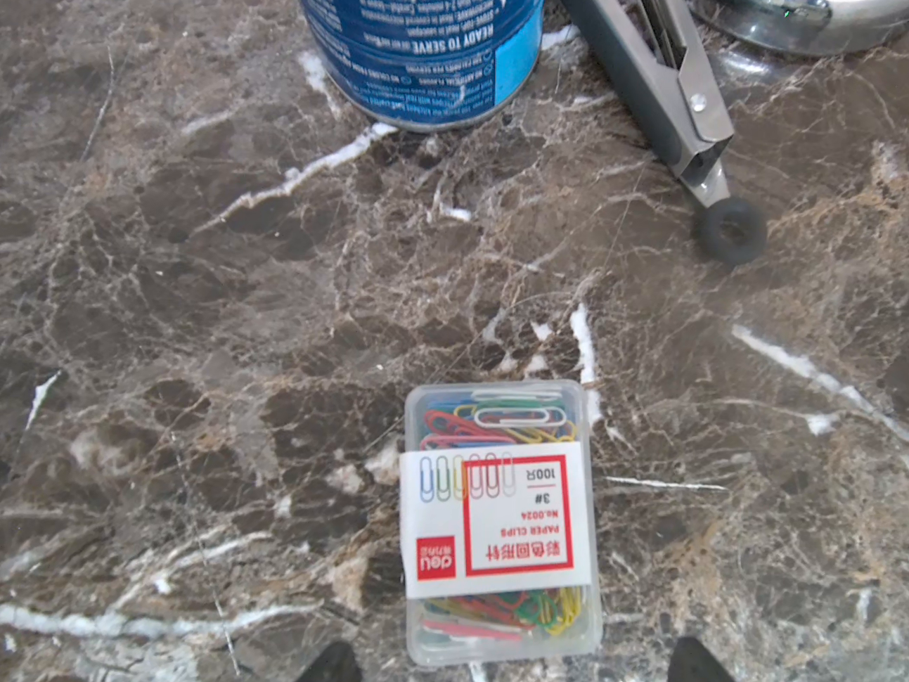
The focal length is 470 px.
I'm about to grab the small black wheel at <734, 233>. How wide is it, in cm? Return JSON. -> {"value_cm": 2.4}
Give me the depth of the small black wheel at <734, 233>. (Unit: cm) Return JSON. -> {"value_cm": 16.5}
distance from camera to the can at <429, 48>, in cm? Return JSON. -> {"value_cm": 13.9}
